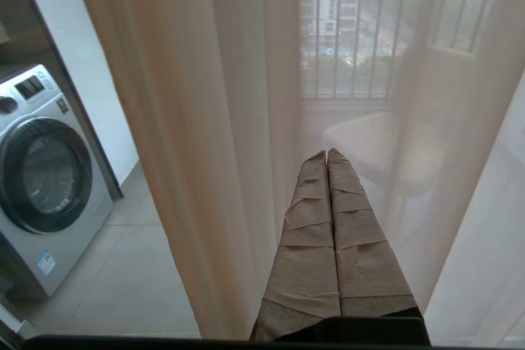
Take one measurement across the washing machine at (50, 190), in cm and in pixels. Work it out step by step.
Physical span ≈ 88.8 cm
Edge pixels: (50, 75), (50, 295)
Span in the image = 295 - 75 = 220 px
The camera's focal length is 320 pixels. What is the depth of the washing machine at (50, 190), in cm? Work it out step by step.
Depth = focal length · physical span / span in the image = 320 · 88.8 / 220 = 129.2 cm
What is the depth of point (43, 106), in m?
1.21
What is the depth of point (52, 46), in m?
1.29
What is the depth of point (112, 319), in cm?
122.9
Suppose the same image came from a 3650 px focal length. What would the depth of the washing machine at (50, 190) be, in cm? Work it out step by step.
Depth = focal length · physical span / span in the image = 3650 · 88.8 / 220 = 1473.3 cm
